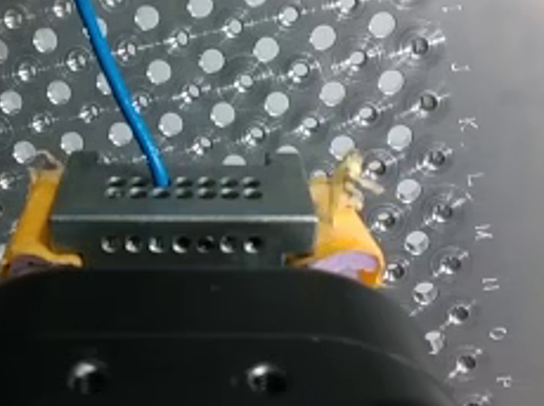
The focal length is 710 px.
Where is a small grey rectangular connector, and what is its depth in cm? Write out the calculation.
Location: (232, 218)
Edge pixels: (55, 210), (313, 210)
Size in pixels = 313 − 55 = 258 px
True size ≈ 4.4 cm
Distance from the camera = focal length × true size ÷ size in pixels = 710 × 4.4 ÷ 258 = 12.1 cm
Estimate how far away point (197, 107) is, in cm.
26.3
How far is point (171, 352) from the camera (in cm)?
7.7
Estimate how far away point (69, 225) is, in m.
0.119
